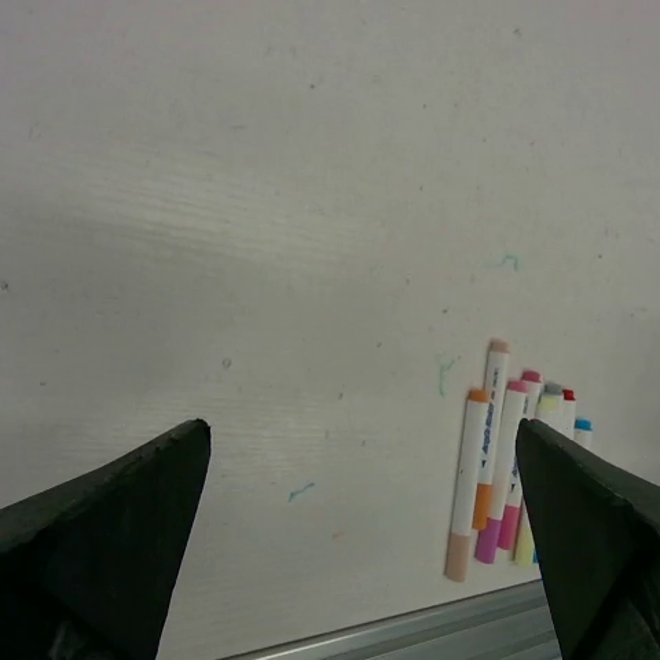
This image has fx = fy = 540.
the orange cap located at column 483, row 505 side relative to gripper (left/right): right
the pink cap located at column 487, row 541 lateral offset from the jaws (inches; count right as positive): +2.6
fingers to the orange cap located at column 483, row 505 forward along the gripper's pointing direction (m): 0.068
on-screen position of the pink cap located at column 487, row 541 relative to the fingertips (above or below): below
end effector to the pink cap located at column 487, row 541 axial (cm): 5.3
